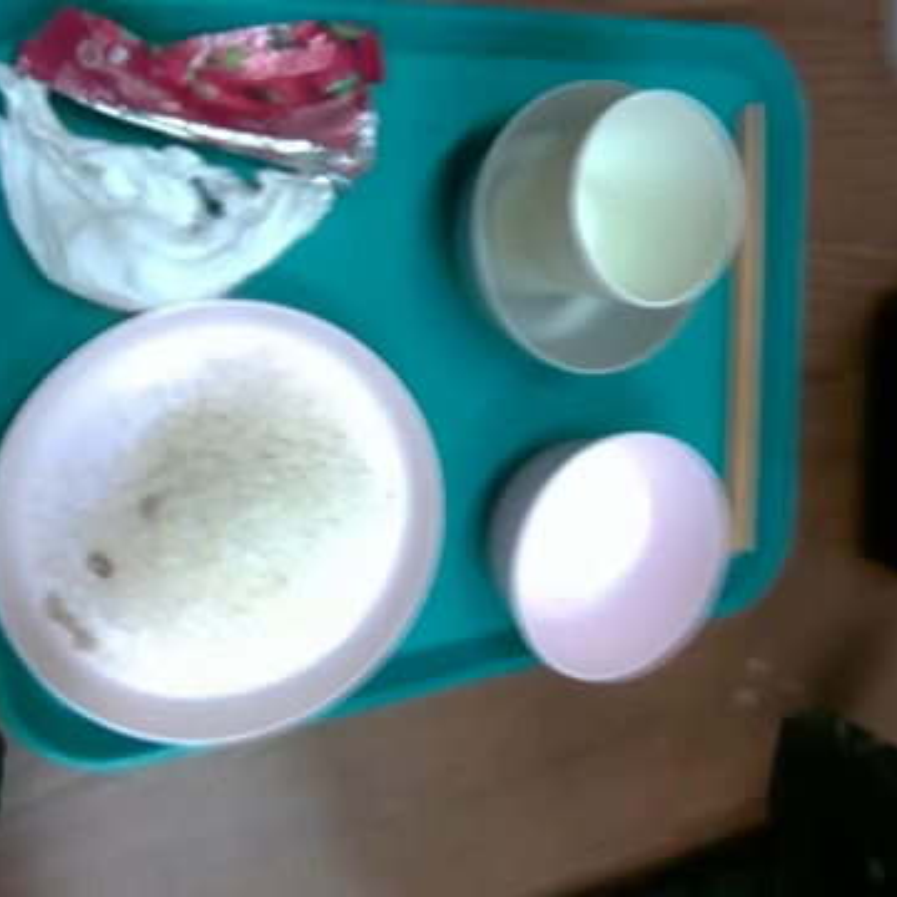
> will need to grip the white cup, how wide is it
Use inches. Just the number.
3.8
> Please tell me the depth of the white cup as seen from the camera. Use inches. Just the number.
11.7
